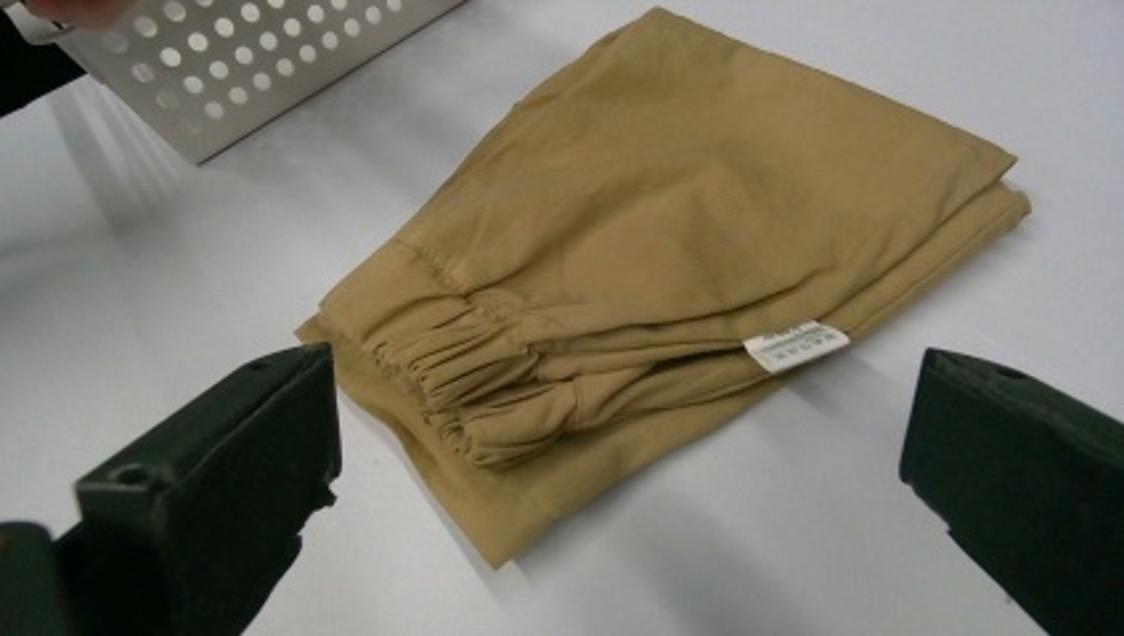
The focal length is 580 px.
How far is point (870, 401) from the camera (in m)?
0.18
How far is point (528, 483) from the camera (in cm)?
17.6
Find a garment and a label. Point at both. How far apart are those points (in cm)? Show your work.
Garment: pixel (664, 239), depth ≈ 20.1 cm
Label: pixel (791, 345), depth ≈ 17.2 cm
Offset in the image plane ≈ 4.9 cm
Depth offset = 20.1 - 17.2 = 2.9 cm
Straight-line distance = √(offset in the image plane² + depth offset²) = √(4.9² + 2.9²) = 5.7 cm
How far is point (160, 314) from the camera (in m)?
0.27
